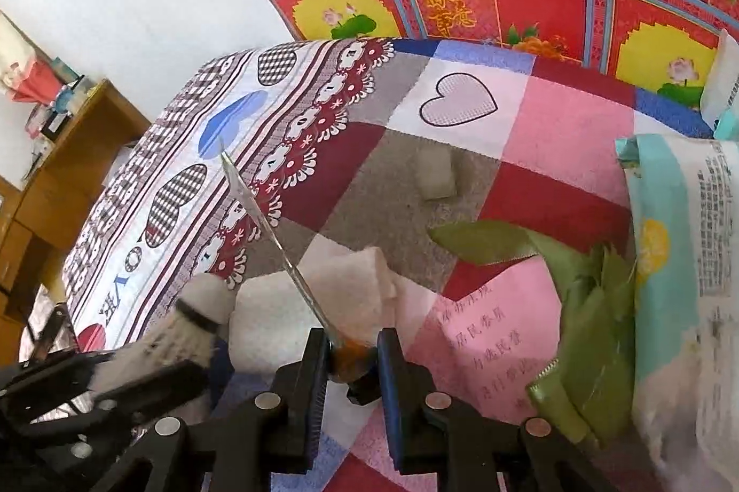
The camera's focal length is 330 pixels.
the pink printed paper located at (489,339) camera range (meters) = 0.109
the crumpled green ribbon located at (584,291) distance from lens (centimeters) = 8.3
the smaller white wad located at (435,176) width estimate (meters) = 0.020
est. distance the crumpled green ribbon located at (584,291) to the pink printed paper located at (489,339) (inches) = 1.5
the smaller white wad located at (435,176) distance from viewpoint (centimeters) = 16.6
